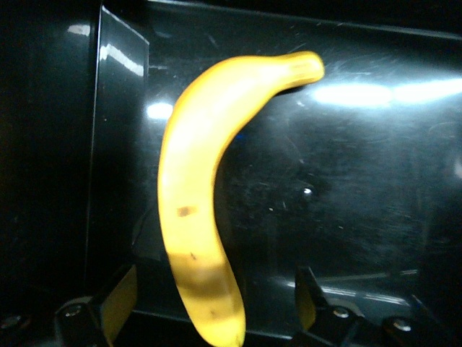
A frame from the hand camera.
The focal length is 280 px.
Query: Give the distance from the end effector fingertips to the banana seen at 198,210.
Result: roughly 5 centimeters
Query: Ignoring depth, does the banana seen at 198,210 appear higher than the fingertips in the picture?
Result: yes
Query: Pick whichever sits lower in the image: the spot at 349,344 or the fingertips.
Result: the spot at 349,344
